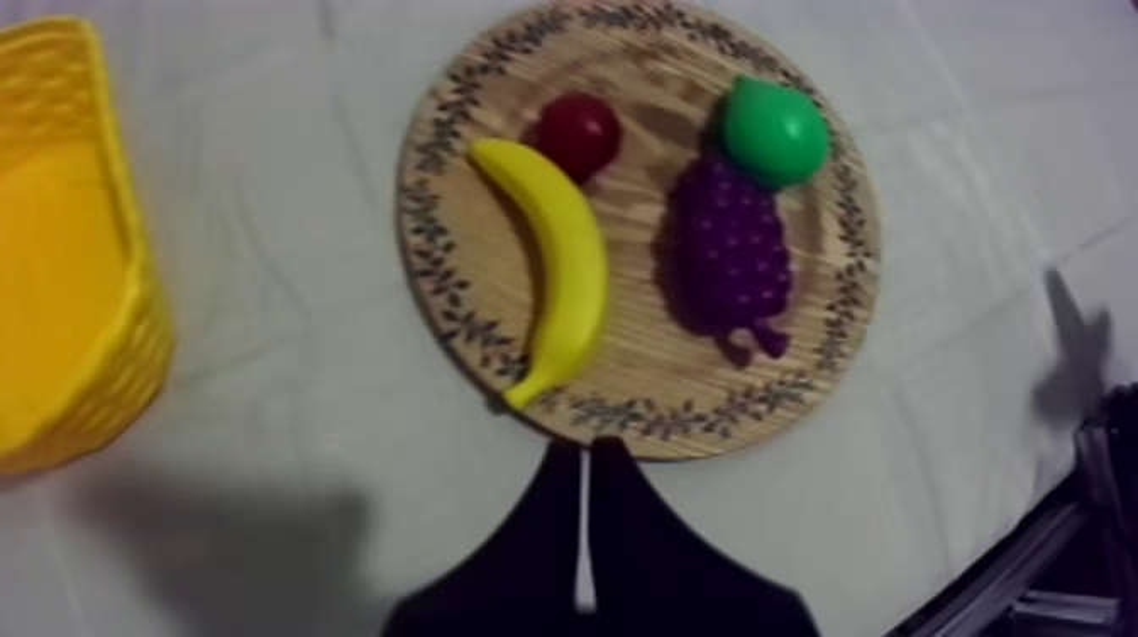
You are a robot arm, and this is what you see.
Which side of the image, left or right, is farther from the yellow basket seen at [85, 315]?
Right

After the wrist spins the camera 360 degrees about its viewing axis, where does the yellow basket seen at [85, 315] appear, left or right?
Left

